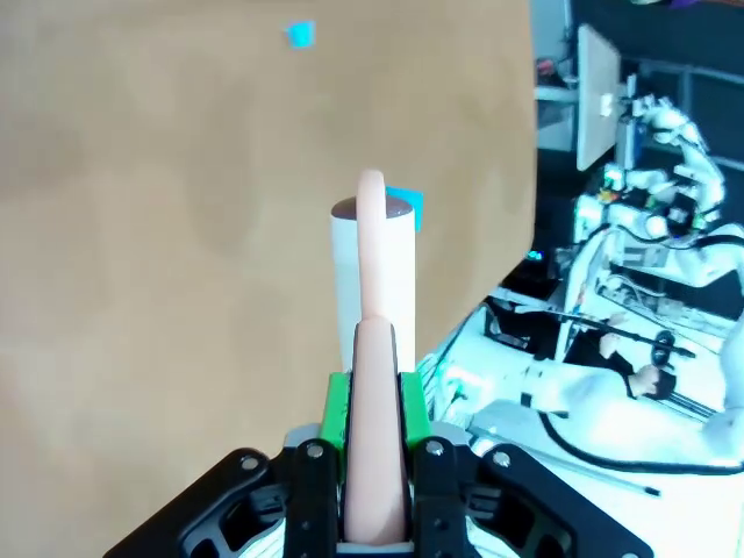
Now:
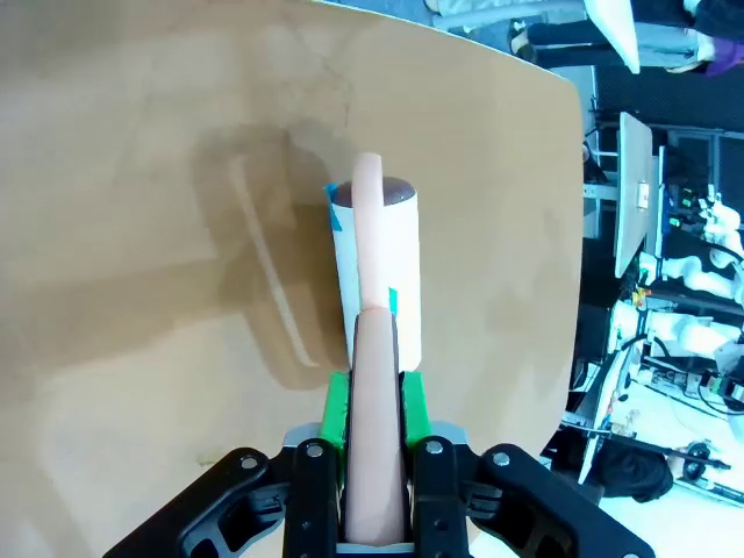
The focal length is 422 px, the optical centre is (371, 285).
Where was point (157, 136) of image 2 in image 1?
out of view
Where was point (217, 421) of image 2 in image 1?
[316, 84]
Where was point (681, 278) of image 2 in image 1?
[647, 189]
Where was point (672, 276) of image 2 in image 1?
[638, 187]
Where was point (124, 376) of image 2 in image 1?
[280, 40]
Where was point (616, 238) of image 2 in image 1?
[577, 137]
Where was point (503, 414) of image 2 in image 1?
[478, 196]
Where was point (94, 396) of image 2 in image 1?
[265, 45]
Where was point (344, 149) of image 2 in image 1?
out of view
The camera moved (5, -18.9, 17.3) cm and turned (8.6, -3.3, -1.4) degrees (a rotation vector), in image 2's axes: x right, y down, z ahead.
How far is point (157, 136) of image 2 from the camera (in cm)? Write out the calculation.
Match in image 1: out of view, so can't triangulate
Depth by eye ≈ 14.6 cm
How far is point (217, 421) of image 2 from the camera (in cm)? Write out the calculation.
Match in image 1: (316, 84)
Lens distortion: too large to triangulate
Depth by eye ≈ 18.8 cm
